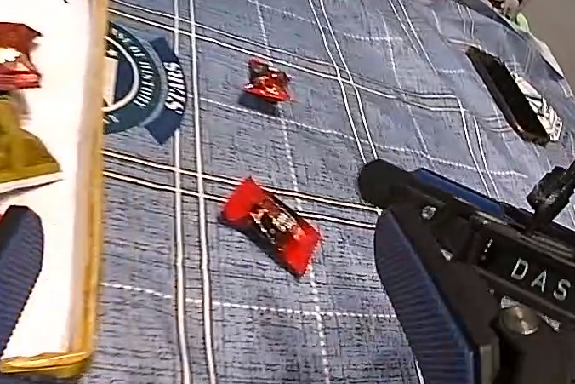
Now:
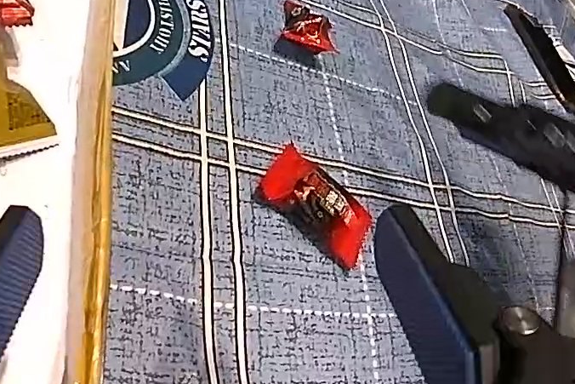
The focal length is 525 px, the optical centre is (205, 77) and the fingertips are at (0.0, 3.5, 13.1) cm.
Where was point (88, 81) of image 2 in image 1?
[85, 130]
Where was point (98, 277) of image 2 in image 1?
[93, 274]
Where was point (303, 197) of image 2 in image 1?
[258, 218]
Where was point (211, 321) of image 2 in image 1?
[183, 312]
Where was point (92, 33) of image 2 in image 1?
[87, 92]
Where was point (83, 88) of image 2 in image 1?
[81, 136]
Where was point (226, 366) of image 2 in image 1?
[195, 347]
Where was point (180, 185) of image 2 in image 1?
[159, 209]
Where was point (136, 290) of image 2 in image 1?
[124, 287]
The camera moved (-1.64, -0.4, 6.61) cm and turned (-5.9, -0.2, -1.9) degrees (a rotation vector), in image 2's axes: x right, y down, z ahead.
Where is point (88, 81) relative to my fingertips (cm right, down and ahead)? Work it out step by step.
Same point in image 1: (85, 130)
Lens distortion: small
Corrected for the turn = (85, 130) rotated by (5.9, 0.2, 1.9) degrees = (87, 72)
Disparity in y = 72 − 81 = -9 px, too small to triangulate
Estimated depth ≈ 22.6 cm
Right of the camera = (x − centre x) × depth ÷ focal length = (88 − 205) × 22.6 ÷ 525 = -5.0 cm
Down from the camera = (y − centre y) × depth ÷ focal length = (81 − 77) × 22.6 ÷ 525 = 0.2 cm
From the fingertips = (right, down, depth) − fingertips = (-5.0, 0.2, 22.6) − (0.0, 3.5, 13.1) = (-5.0, -3.3, 9.5) cm
Would closing now pinch that exact spot? no
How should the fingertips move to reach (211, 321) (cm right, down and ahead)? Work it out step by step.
Same point in image 1: (183, 312)
Lens distortion: significant, but it mostly cancels in the depth
Corrected for the turn = (183, 312) rotated by (5.9, 0.2, 1.9) degrees = (179, 249)
Disparity in y = 249 − 321 = -72 px
Pixels from centre = 249 − 77 = 172 px
Depth = (focal length × move down − pixels from centre × move ahead) ÷ disparity = (525 × (-0.4) − 172 × 6.61) ÷ (-72) = (-210 − 1136.92) ÷ (-72) = -1346.92 ÷ (-72) = 18.7 cm
Right of the camera ≈ 0.2 cm
Down from the camera ≈ 9.3 cm
From the fingertips = (right, down, depth) − fingertips = (0.2, 9.3, 18.7) − (0.0, 3.5, 13.1) = (0.2, 5.8, 5.6) cm
Would closing now pinch that exact spot? no
